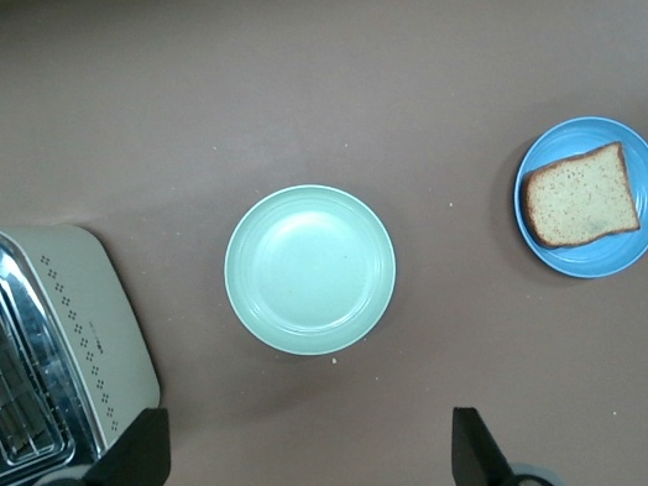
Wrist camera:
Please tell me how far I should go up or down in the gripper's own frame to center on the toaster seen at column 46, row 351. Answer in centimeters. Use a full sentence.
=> The TCP, moving up or down in the tool frame to center on the toaster seen at column 46, row 351, needs to go 5 cm down.
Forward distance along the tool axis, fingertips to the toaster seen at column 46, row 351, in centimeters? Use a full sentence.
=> The approach-axis offset between the TCP and the toaster seen at column 46, row 351 is 21 cm.
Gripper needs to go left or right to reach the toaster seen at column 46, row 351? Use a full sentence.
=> Relative to my fingers, the toaster seen at column 46, row 351 is on my left.
